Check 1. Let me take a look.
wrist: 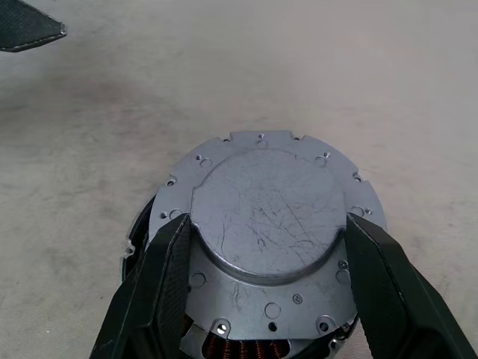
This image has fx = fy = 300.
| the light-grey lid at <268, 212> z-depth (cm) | 10.0 |
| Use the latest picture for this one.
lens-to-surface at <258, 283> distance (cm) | 9.2 |
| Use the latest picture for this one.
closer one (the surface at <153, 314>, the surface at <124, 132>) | surface at <153, 314> |
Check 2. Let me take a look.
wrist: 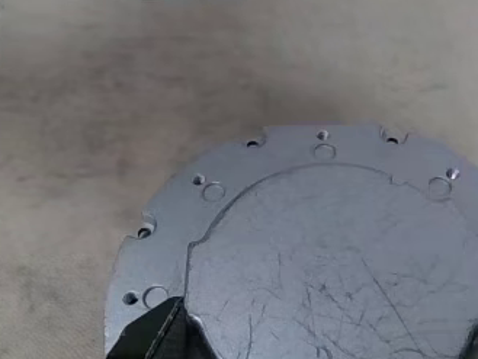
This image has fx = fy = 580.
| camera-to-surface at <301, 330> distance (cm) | 9.7 |
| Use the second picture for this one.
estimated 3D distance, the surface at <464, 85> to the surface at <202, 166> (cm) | 10.2 |
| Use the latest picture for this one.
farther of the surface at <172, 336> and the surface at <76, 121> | surface at <76, 121> |
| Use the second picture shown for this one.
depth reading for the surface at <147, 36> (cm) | 20.0 |
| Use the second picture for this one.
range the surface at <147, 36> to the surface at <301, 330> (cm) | 13.3 |
